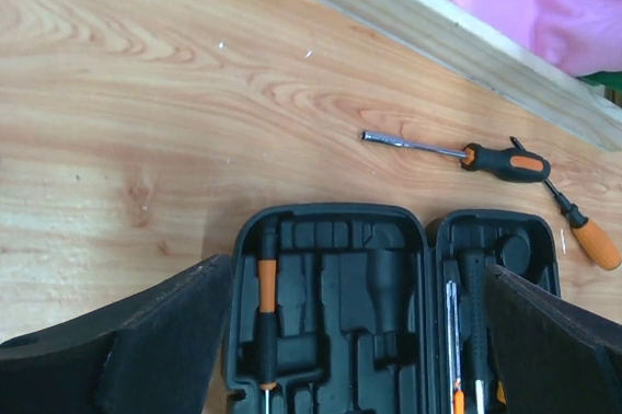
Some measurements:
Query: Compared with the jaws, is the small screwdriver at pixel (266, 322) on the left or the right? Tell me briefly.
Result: Going by the photo, left.
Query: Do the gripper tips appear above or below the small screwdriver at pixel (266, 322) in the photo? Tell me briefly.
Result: The gripper tips appear above the small screwdriver at pixel (266, 322) in the photo.
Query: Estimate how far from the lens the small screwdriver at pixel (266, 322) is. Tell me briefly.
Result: 10.2 inches from the camera.
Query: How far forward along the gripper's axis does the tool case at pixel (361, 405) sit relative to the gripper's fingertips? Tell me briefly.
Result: 0.2 inches.
